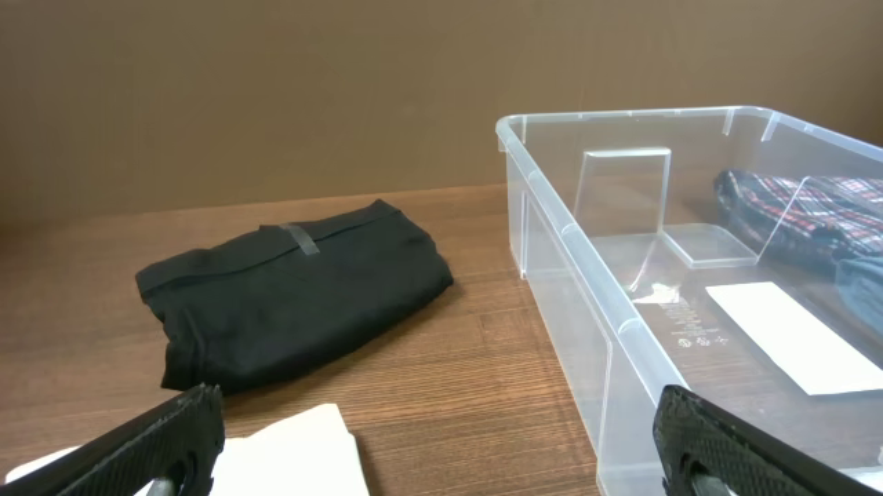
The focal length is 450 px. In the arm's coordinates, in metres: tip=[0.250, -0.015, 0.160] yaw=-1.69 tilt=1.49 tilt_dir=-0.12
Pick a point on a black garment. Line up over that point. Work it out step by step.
Black garment: pixel (268, 309)
Where the gripper would land: below the picture
Offset right in the picture ≈ -0.136 m
Offset up in the picture ≈ 0.206 m
Picture right, in the arm's axes = (cos(yaw), sin(yaw)) = (cos(-1.69), sin(-1.69)) = (-0.119, -0.993)
Picture up, in the arm's axes = (-sin(yaw), cos(yaw)) = (0.993, -0.119)
Move = offset right × picture right + offset up × picture up = -0.136 × (-0.119, -0.993) + 0.206 × (0.993, -0.119) = (0.221, 0.111) m
Goal = tip + move = (0.250, -0.015) + (0.221, 0.111) = (0.471, 0.096) m
Length of the move = √(0.221² + 0.111²) = 0.247 m
Already lined up (within 0.02 m)? 0.247 ≥ 0.02, so no
